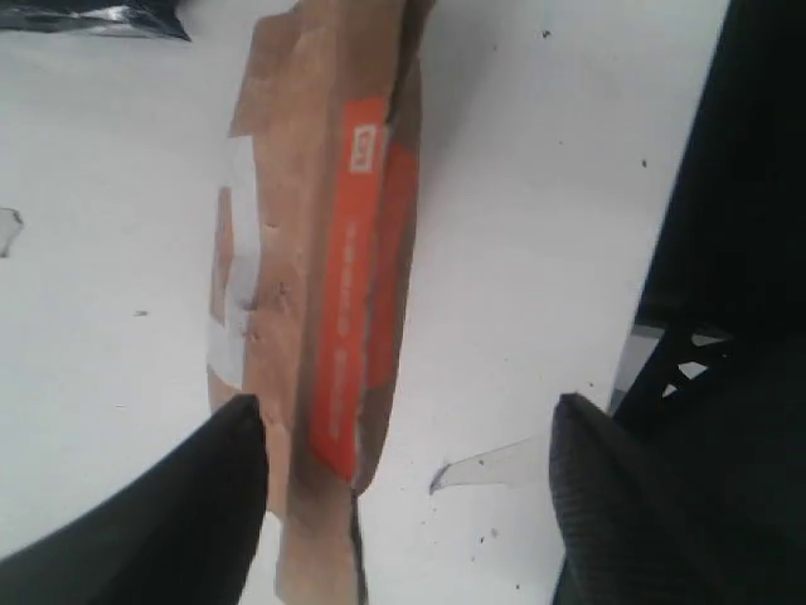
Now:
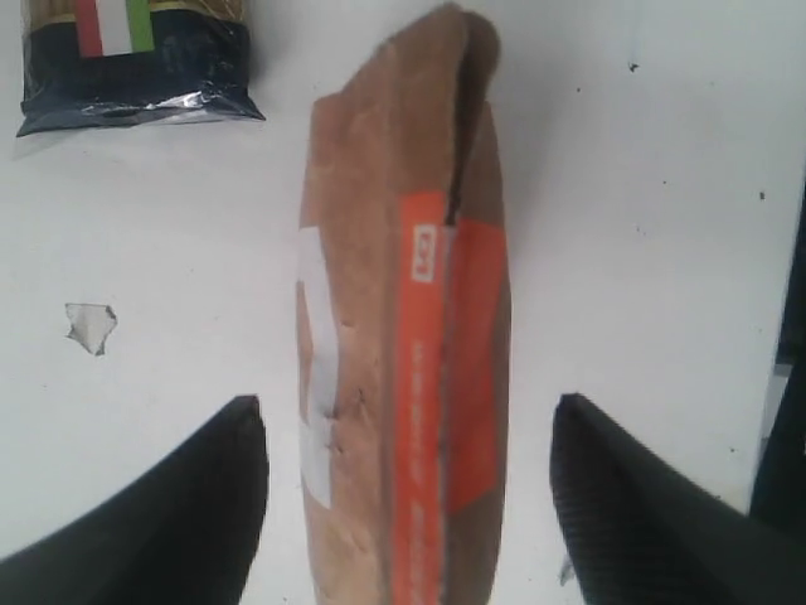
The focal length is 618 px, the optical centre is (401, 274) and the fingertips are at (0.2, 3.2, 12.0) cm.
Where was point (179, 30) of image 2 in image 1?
out of view
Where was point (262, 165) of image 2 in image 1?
[186, 86]
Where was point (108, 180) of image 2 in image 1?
[26, 85]
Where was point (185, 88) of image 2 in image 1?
[113, 1]
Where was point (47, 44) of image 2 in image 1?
out of view
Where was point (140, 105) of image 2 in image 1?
[64, 12]
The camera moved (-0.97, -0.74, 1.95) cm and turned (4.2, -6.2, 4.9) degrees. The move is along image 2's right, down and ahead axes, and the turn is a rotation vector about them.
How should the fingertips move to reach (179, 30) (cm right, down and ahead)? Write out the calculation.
Match in image 1: out of view, so can't triangulate
Depth: about 24.0 cm
Right of the camera: about -8.5 cm
Down from the camera: about -9.3 cm
Offset = (right, down, depth) - fingertips = (-8.5, -9.3, 24.0) - (0.2, 3.2, 12.0) = (-8.7, -12.5, 12.0) cm
Would the fingertips close on that exact spot? no
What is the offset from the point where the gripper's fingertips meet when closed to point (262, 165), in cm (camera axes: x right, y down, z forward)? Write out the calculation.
Match in image 1: (186, 86)
Lens distortion: small, but the point shifts too little to triangulate reliably
Depth: about 26.6 cm
Right of the camera = (x - centre x) * depth / focal length = (262 - 401) * 26.6 / 618 = -6.0 cm
Down from the camera = (y - centre y) * depth / focal length = (165 - 274) * 26.6 / 618 = -4.7 cm
Offset = (right, down, depth) - fingertips = (-6.0, -4.7, 26.6) - (0.2, 3.2, 12.0) = (-6.2, -7.9, 14.6) cm
Would the fingertips close on that exact spot? no
